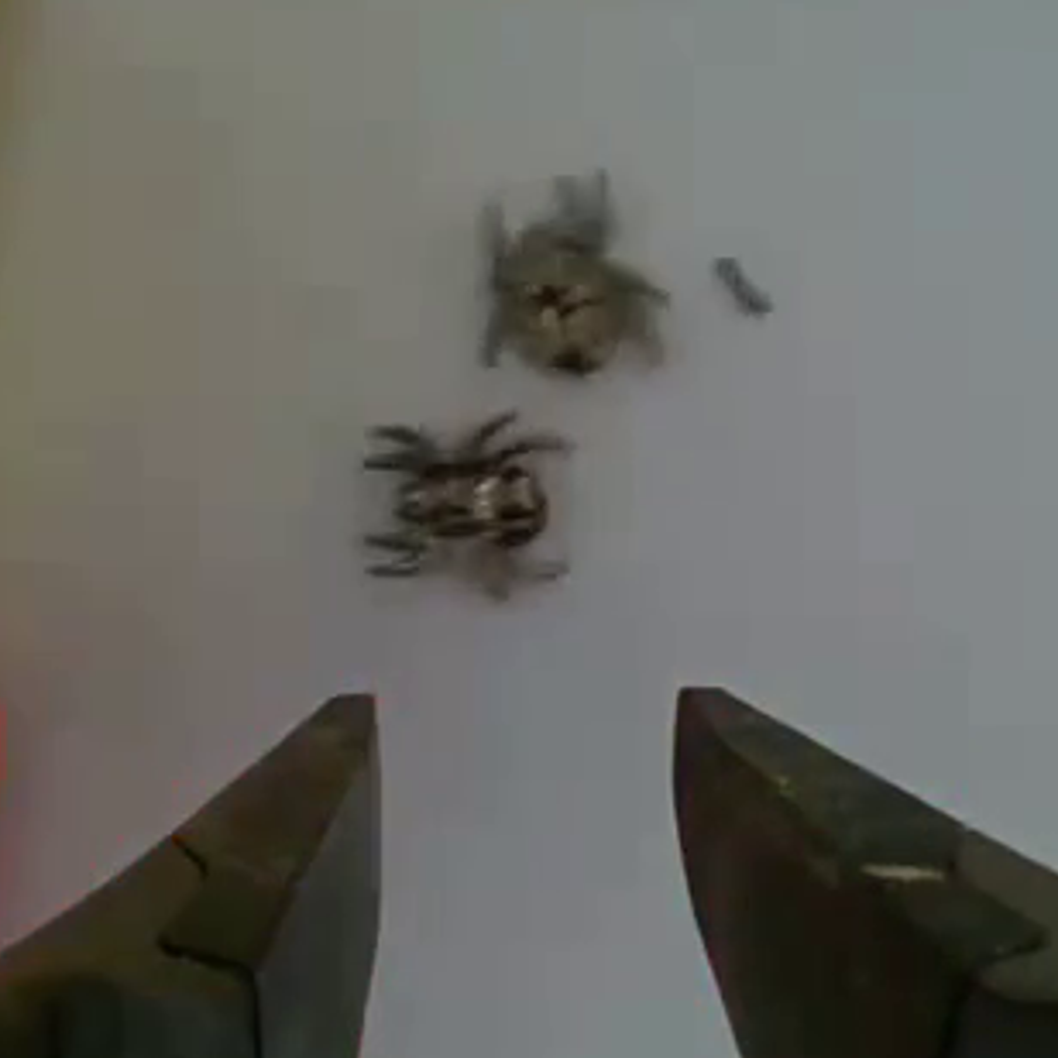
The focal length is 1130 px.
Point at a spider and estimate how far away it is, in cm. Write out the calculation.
Pixel: (575, 304)
Edges: (574, 376), (578, 180)
Apparent size = √((578 − 574)² + (376 − 180)²) = 196 px
Real size ≈ 3.0 cm
Depth = focal length × real size ÷ apparent size = 1130 × 3.0 ÷ 196 = 17.3 cm
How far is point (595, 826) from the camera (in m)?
0.172
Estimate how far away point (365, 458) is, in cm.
17.2
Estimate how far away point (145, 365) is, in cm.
17.3
